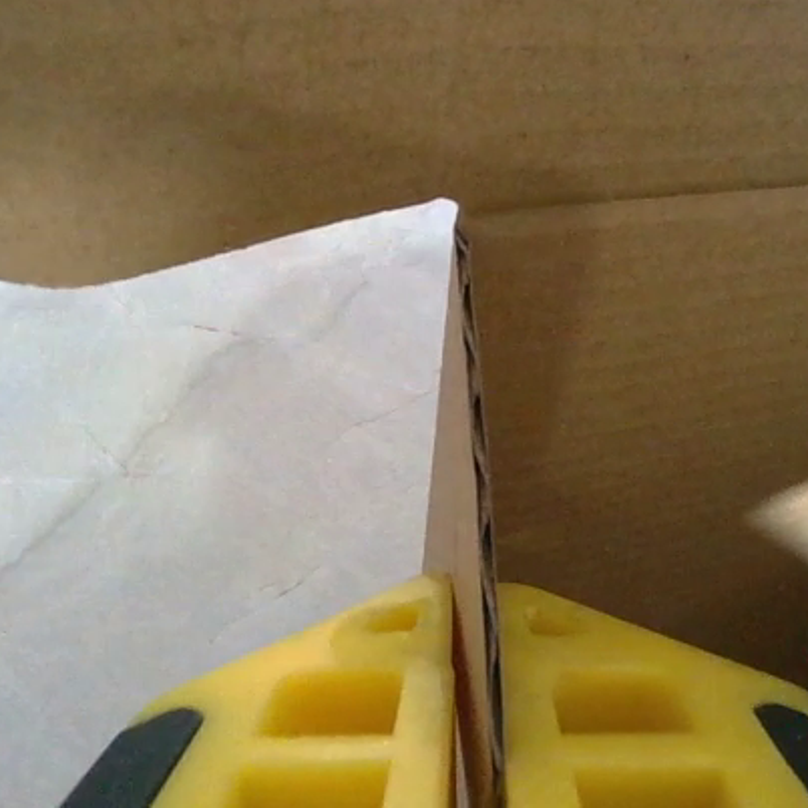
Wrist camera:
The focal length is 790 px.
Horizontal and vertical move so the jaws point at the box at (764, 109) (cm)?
right 2.8 and up 5.8
